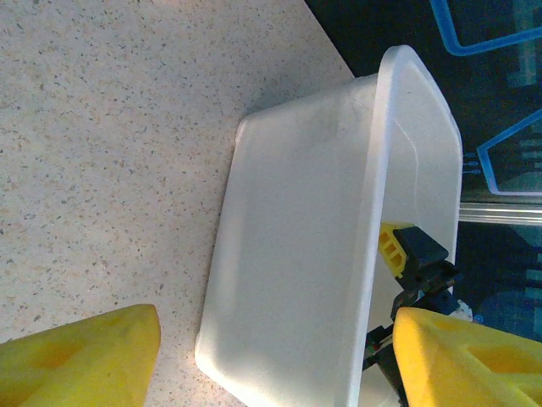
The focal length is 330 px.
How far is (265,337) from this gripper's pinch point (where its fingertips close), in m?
0.185

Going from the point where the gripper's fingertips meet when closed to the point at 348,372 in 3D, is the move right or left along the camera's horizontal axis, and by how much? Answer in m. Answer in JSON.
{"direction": "right", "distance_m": 0.046}

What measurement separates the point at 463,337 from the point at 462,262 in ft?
3.032

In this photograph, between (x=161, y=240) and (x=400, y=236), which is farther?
(x=161, y=240)

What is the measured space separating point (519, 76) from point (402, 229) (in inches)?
14.83

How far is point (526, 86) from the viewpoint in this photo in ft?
1.594

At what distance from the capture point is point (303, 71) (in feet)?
1.465

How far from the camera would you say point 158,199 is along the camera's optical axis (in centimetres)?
29.3

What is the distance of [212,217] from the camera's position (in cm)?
33.9

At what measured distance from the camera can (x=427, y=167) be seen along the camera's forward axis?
400 mm

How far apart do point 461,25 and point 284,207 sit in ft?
1.193

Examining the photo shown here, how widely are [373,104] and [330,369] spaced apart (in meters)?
0.184

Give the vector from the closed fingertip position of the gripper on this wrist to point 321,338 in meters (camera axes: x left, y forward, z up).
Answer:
(-0.033, 0.131, -0.058)

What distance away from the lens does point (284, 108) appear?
0.315 metres

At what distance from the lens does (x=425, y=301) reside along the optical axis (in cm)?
26.2

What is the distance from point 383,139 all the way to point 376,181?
0.030 meters

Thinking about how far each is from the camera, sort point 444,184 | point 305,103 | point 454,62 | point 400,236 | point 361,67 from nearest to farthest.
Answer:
point 400,236 < point 305,103 < point 444,184 < point 454,62 < point 361,67

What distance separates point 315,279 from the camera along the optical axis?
0.240 m

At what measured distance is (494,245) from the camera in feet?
2.723

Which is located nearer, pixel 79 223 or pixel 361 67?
pixel 79 223

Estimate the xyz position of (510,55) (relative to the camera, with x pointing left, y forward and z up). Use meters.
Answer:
(-0.327, 0.446, 0.202)

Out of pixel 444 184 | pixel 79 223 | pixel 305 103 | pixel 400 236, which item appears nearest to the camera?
pixel 79 223

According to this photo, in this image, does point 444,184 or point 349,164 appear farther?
point 444,184

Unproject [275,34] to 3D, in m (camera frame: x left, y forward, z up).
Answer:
(-0.006, 0.401, 0.206)

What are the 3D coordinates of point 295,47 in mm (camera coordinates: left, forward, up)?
(-33, 432, 205)

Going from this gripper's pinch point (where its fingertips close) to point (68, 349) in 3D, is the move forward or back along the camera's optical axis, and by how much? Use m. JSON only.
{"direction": "back", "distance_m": 0.023}

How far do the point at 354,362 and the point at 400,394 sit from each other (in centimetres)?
9.1
